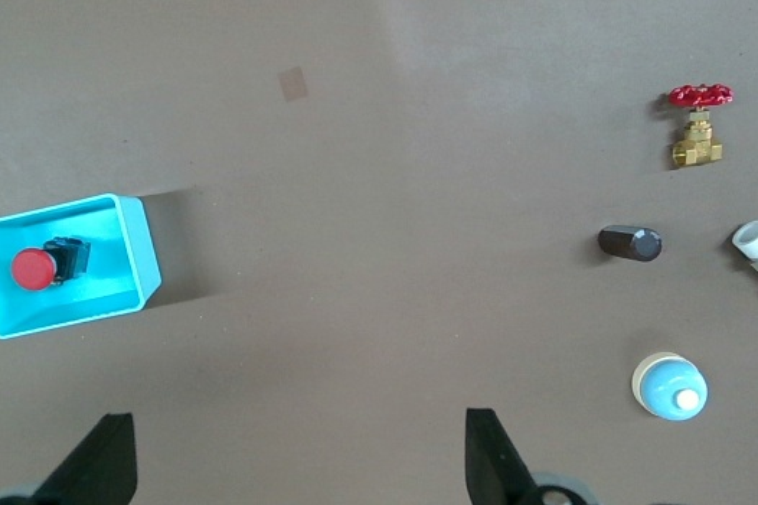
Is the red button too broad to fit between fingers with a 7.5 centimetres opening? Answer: no
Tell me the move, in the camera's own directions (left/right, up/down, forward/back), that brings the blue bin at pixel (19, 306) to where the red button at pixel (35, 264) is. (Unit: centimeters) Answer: right 4.0 centimetres, then up 4.5 centimetres, then back 4.5 centimetres
